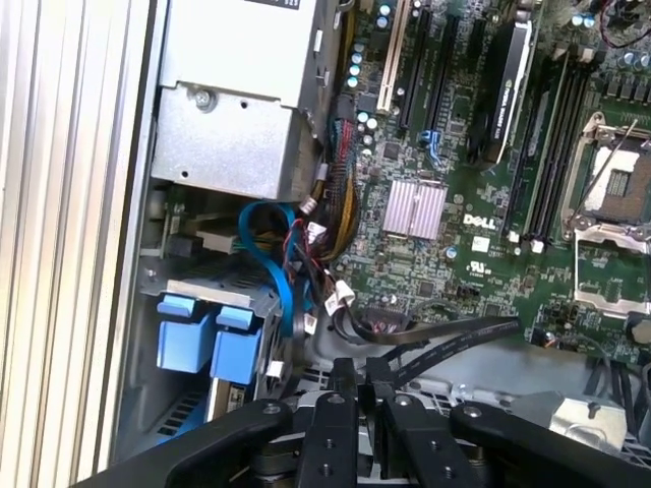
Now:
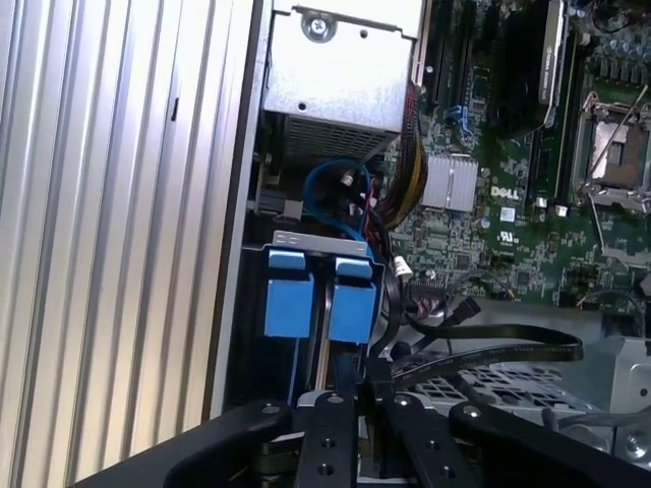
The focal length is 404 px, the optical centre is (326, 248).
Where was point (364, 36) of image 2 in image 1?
[245, 106]
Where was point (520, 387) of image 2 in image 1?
hidden
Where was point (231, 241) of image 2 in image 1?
[120, 289]
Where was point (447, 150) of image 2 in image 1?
[417, 175]
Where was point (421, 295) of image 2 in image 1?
[378, 318]
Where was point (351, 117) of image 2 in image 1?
[232, 183]
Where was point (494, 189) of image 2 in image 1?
[468, 217]
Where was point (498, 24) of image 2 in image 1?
[487, 38]
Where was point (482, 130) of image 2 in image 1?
[459, 154]
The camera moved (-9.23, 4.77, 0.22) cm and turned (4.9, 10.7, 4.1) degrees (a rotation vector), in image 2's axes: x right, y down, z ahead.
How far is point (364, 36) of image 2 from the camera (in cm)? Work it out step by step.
In image 1: (245, 106)
Lens distortion: small
Without the rotation = (245, 106) rotated by (-4.9, -10.7, -4.1) degrees = (156, 146)
Shift in x = 156 - 364 = -208 px
Pixels from centre = 156 - 326 = -170 px
Depth = (focal length · move right - pixels from centre · move ahead) / shift = (404 · (-9.23) - (-170) · 0.22) / (-208) = (-3728.92 - (-37.4)) / (-208) = -3691.52 / (-208) = 17.7 cm
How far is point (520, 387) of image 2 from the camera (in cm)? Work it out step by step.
In image 1: hidden, so can't triangulate
Depth by eye ≈ 30.8 cm
